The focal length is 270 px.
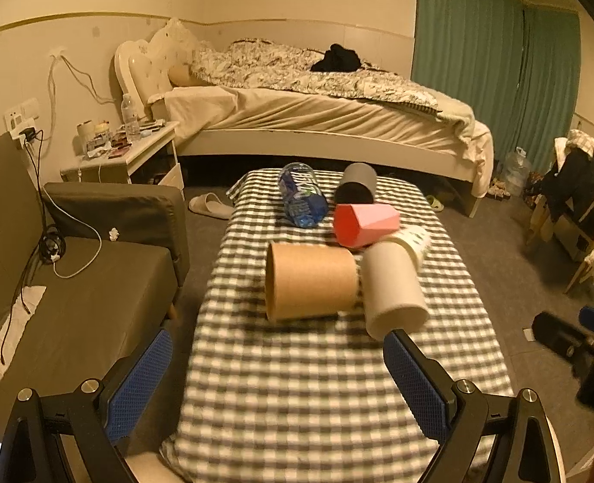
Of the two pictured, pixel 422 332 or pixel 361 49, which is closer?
pixel 422 332

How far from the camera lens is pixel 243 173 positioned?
1.633 metres

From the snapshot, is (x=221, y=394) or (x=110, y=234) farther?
(x=110, y=234)

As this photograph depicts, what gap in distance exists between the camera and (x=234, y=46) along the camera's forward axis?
1584 mm

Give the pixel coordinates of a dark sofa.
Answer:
[50, 306]

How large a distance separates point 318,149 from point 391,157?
1.267ft

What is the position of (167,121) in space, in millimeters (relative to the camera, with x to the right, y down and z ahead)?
(-658, -637, 1166)

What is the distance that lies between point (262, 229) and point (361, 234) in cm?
15.3

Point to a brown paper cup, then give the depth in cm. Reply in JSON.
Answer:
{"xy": [308, 282], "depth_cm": 24.9}

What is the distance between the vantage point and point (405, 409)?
0.215m

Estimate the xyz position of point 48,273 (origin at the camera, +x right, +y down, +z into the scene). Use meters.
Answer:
(-0.739, 0.083, 0.527)

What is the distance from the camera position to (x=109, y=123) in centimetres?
101.7

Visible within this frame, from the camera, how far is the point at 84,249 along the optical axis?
2.020ft

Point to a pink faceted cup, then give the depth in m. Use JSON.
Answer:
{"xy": [362, 224], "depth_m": 0.351}

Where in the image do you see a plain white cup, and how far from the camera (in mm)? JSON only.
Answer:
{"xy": [392, 291], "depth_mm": 253}

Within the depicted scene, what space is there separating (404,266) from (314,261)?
108mm

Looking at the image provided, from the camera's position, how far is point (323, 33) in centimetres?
198.1

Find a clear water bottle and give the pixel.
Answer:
[302, 200]

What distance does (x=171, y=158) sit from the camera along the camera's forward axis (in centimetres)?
119.1

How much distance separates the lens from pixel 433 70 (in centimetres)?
212.3

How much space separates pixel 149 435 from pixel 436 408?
0.796 m

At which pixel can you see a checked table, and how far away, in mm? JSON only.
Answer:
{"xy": [330, 392], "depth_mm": 230}

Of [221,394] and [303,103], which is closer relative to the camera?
[221,394]
